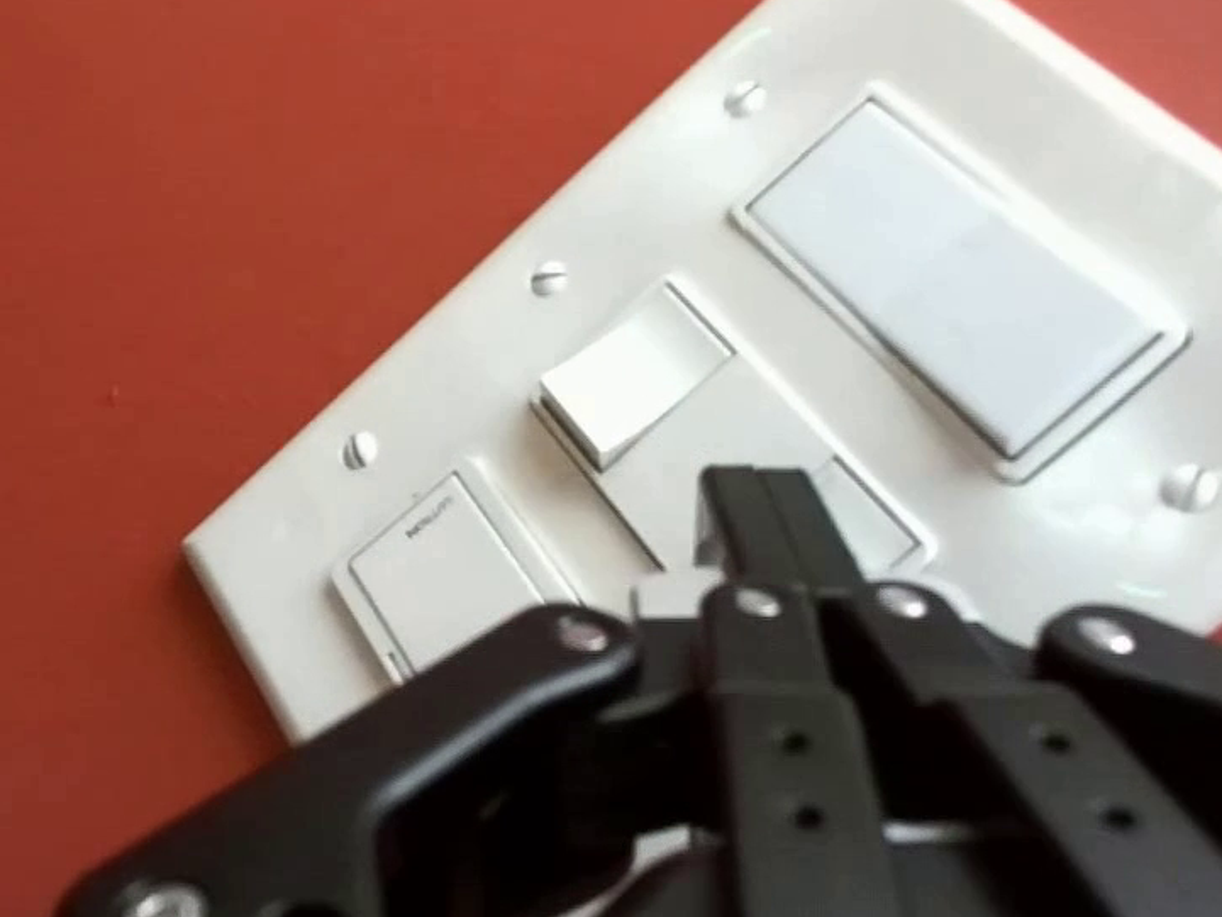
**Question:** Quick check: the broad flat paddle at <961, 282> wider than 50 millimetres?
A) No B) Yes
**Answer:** A) No

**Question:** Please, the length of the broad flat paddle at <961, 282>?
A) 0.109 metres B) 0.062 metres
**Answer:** B) 0.062 metres

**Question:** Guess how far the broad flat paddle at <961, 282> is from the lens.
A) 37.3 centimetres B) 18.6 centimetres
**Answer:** B) 18.6 centimetres

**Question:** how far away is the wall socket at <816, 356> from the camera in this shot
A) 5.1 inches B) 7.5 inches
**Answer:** B) 7.5 inches

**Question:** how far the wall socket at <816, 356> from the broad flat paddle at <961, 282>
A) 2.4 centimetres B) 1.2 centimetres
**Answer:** A) 2.4 centimetres

